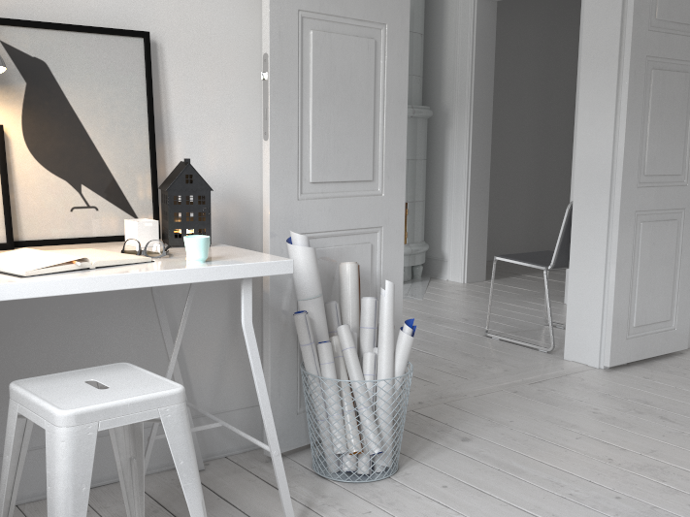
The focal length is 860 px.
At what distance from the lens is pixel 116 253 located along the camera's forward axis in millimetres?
2202

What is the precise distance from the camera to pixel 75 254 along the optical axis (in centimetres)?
214

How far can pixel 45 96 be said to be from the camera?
2420 mm

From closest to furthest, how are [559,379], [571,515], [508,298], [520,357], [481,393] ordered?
[571,515]
[481,393]
[559,379]
[520,357]
[508,298]

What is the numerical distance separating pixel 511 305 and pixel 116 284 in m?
4.21

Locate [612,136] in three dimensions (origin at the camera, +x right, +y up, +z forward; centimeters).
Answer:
(125, 57, 403)

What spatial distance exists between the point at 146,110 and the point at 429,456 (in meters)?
1.49

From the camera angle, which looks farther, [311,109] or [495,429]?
[495,429]

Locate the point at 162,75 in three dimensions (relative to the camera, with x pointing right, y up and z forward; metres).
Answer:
(-0.56, 0.56, 2.68)

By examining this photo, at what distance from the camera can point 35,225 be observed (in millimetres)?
2419

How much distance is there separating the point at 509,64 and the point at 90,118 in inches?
233

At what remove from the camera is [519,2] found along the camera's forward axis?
25.6ft

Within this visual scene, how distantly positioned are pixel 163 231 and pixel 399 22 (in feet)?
3.99

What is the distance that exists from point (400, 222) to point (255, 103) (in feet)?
2.37

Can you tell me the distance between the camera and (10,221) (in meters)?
2.33

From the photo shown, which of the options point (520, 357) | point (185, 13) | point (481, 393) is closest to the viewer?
point (185, 13)

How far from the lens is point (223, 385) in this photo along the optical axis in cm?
293

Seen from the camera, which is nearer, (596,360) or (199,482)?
(199,482)

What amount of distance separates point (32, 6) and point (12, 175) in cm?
48

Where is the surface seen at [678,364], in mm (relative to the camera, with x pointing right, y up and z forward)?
(1680, -532, 4285)

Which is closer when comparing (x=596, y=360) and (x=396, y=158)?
(x=396, y=158)

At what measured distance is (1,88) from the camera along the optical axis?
7.72ft

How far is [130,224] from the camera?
2441 millimetres
